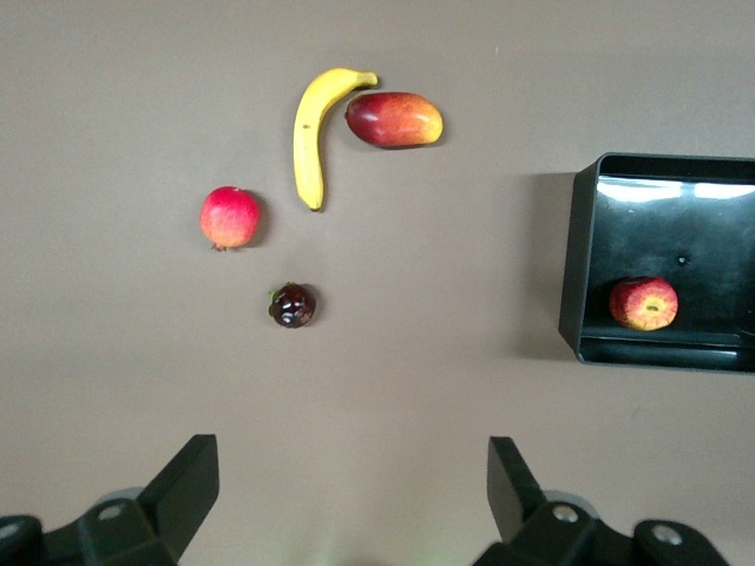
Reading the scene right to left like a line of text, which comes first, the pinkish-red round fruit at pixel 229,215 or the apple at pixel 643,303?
the apple
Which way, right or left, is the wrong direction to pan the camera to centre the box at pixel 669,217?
left
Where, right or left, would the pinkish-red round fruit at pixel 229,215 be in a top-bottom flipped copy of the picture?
left
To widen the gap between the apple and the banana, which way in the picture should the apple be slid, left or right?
right
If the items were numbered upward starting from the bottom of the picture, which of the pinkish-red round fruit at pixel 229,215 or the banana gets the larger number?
the banana
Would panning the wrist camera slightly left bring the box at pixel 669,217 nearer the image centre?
no
